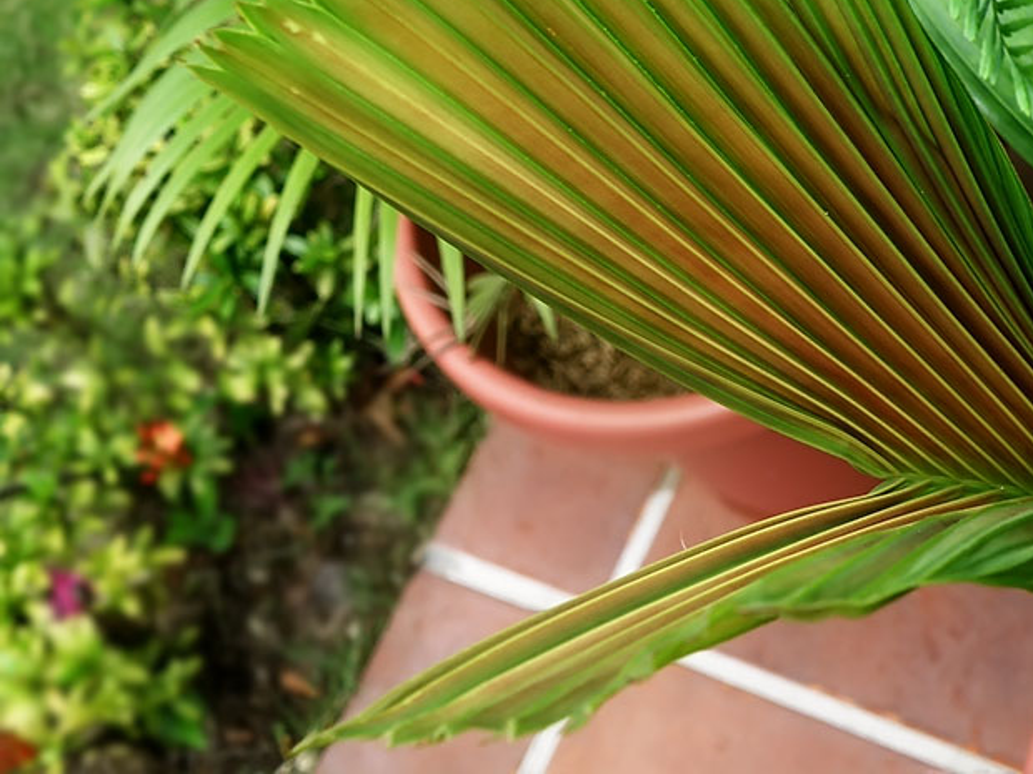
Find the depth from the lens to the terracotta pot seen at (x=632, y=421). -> 1.32 m
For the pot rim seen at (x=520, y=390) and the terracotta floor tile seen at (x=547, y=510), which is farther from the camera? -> the terracotta floor tile
